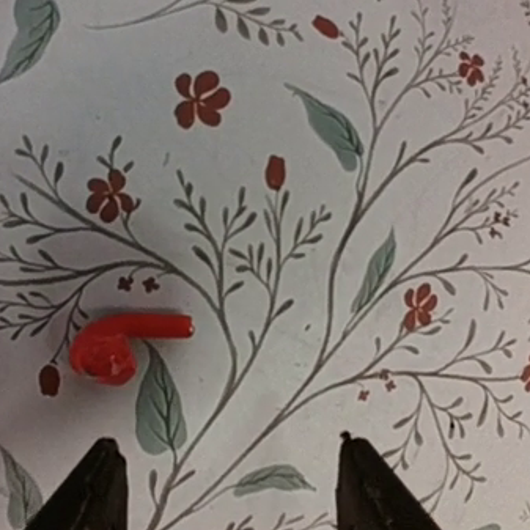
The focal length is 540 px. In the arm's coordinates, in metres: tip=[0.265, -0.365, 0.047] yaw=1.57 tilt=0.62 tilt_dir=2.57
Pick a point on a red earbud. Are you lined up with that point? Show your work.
Red earbud: pixel (101, 354)
Where the gripper would land if lowered vertically: (172, 395)
Offset right in the image: about -0.019 m
Offset up in the image: about 0.013 m
Image right, in the arm's axes = (cos(yaw), sin(yaw)) = (cos(1.57), sin(1.57)) = (0.001, 1.000)
Image up, in the arm's axes = (-sin(yaw), cos(yaw)) = (-1.000, 0.001)
Move = offset right * image right + offset up * image up = -0.019 * (0.001, 1.000) + 0.013 * (-1.000, 0.001) = (-0.013, -0.019) m
New position = tip + move = (0.265, -0.365) + (-0.013, -0.019) = (0.252, -0.384) m
Length of the move = sqrt((-0.013)^2 + (-0.019)^2) = 0.023 m
Lined up (within 0.02 m)? 0.023 >= 0.02, so no
